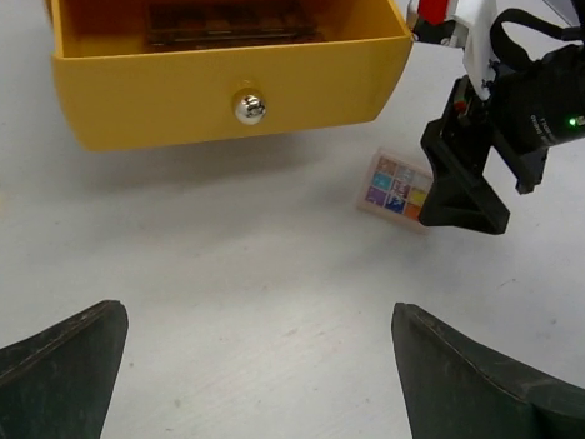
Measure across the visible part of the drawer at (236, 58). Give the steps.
Real span: about 21.2 cm
Edges: (53, 58), (406, 58)
Span in pixels = 406 - 53 = 353 px
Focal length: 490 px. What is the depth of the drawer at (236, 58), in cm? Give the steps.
Depth = focal length * real span / span in pixels = 490 * 21.2 / 353 = 29.4 cm
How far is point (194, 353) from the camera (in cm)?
37.6
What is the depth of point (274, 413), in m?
0.36
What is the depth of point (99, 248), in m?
0.40
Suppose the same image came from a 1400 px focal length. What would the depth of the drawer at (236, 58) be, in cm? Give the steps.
Depth = focal length * real span / span in pixels = 1400 * 21.2 / 353 = 84.1 cm
